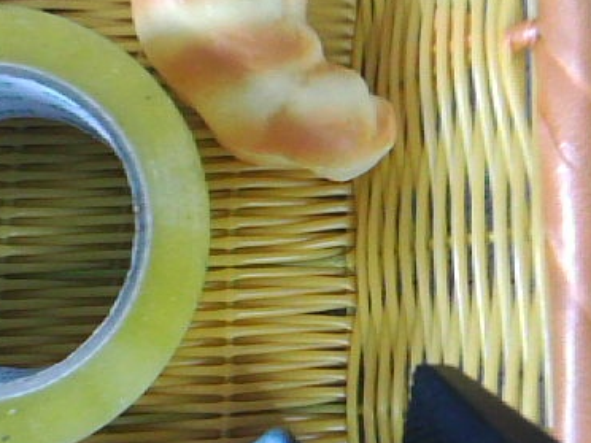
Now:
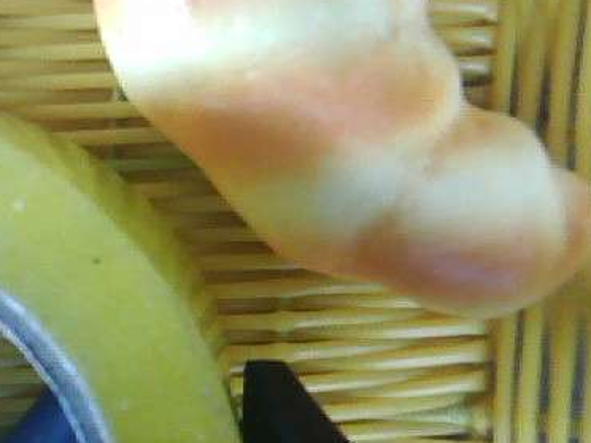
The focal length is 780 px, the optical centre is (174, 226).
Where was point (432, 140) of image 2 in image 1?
[303, 68]
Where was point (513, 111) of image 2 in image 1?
[361, 82]
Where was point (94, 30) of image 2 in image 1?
[127, 36]
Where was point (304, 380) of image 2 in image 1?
[246, 238]
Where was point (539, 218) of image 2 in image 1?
[360, 113]
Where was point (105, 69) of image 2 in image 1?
[132, 57]
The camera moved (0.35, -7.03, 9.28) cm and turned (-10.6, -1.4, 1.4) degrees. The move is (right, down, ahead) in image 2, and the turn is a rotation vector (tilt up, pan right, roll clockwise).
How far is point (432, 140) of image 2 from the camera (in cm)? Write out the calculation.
In image 1: (303, 68)
Lens distortion: small
With the camera's turn undone = (303, 68) rotated by (10.6, 1.4, -1.4) degrees = (325, -95)
Disparity in y = -95 − 140 = -235 px
Pixels from centre = -95 − 226 = -321 px
Depth = (focal length × move down − pixels from centre × move ahead) ÷ disparity = (780 × (-7.03) − (-321) × 9.28) ÷ (-235) = (-5483.4 − (-2978.88)) ÷ (-235) = -2504.52 ÷ (-235) = 10.7 cm
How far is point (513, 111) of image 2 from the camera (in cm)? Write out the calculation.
In image 1: (361, 82)
Lens distortion: small
With the camera's turn undone = (361, 82) rotated by (10.6, 1.4, -1.4) degrees = (387, -81)
Disparity in y = -81 − 111 = -192 px
Pixels from centre = -81 − 226 = -307 px
Depth = (focal length × move down − pixels from centre × move ahead) ÷ disparity = (780 × (-7.03) − (-307) × 9.28) ÷ (-192) = (-5483.4 − (-2848.96)) ÷ (-192) = -2634.44 ÷ (-192) = 13.7 cm
